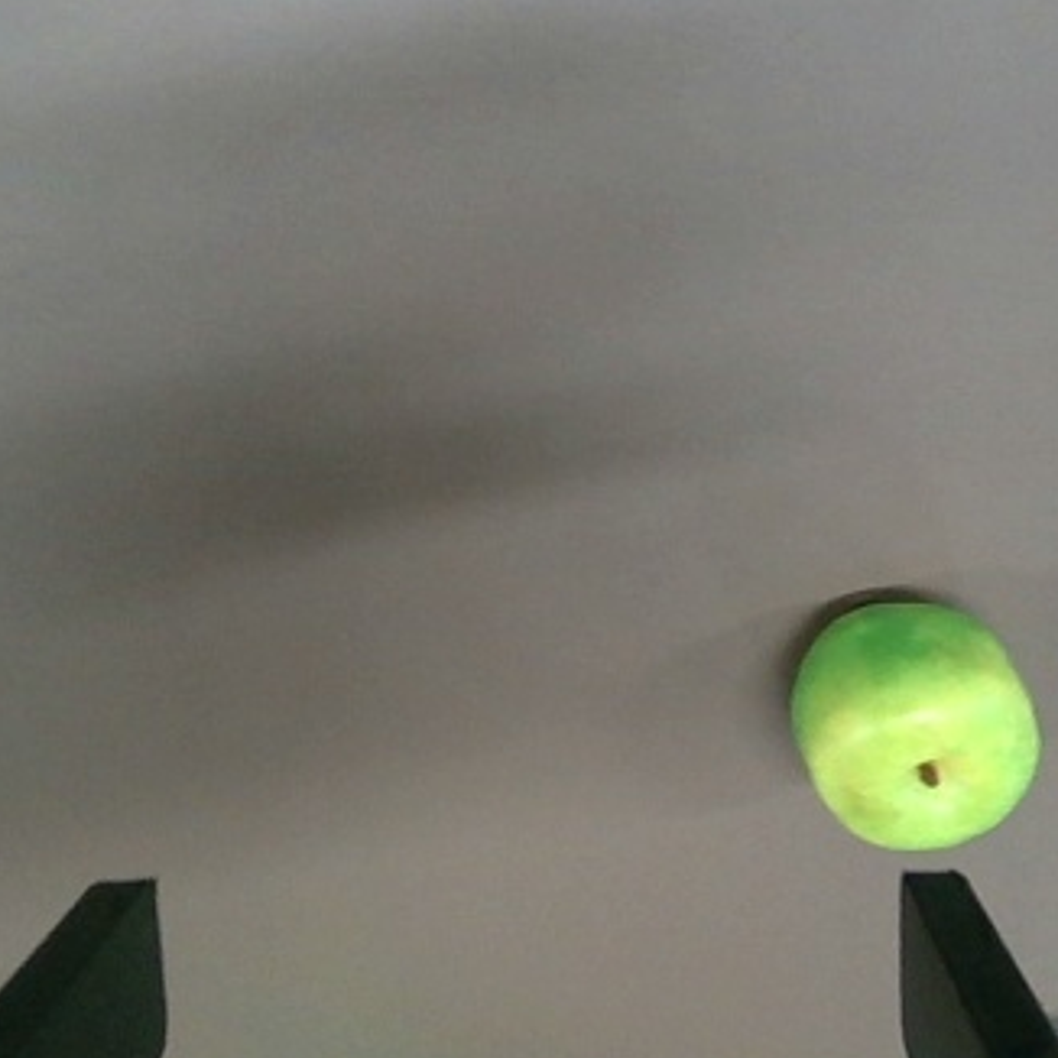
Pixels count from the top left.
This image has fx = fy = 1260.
Compute the depth of the apple in camera coordinates. Round it. Answer in a sentence.
Answer:
The apple lies at roughly 41 centimetres from the camera.
Could you tell me the width of the apple? Round it. Answer in a sentence.
Answer:
To fit around the apple, the fingers should spread 8 centimetres.
